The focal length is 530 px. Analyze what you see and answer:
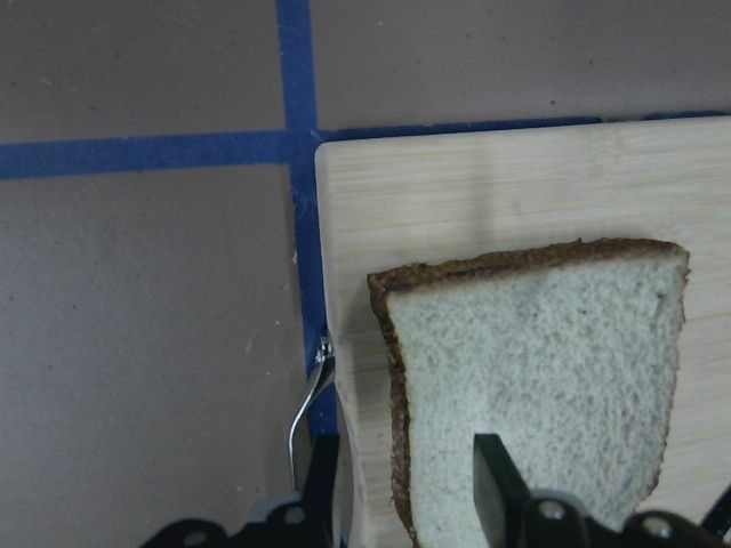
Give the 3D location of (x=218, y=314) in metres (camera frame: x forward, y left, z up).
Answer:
(0.175, 0.051, -0.015)

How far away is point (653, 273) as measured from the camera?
0.177 m

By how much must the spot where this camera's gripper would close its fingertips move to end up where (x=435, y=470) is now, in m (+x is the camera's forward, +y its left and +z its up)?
(0.022, -0.011, -0.009)

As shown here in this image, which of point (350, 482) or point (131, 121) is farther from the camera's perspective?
point (350, 482)

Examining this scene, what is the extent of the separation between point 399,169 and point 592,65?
0.080 metres

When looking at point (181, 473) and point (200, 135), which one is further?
point (181, 473)

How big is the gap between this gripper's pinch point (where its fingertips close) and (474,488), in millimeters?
20

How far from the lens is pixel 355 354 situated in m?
0.178

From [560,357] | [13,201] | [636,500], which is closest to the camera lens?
[13,201]

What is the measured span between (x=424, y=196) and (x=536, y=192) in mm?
38

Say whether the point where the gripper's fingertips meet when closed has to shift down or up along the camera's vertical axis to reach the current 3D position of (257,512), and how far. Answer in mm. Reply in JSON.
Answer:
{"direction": "down", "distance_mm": 28}

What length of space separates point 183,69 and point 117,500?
0.481 ft

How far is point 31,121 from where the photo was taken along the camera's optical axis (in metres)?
0.150

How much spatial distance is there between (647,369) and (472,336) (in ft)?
0.224

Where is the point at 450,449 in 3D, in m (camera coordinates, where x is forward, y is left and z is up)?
(0.180, -0.027, -0.061)

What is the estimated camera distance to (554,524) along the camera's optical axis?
107 millimetres

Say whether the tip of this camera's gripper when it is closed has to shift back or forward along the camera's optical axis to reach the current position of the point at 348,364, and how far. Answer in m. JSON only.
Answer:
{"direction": "forward", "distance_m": 0.019}

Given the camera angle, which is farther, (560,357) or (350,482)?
(350,482)

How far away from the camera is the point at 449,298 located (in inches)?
6.49

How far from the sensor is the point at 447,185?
0.555 feet

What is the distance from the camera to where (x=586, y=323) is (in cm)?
17.7

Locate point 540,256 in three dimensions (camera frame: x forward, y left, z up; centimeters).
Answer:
(17.4, -5.5, 0.5)

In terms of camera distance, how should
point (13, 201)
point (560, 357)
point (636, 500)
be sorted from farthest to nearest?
point (636, 500), point (560, 357), point (13, 201)

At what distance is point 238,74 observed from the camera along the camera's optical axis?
158mm

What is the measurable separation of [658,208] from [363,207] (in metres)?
0.106

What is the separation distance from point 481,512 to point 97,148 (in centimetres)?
15.3

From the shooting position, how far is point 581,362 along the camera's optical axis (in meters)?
0.180
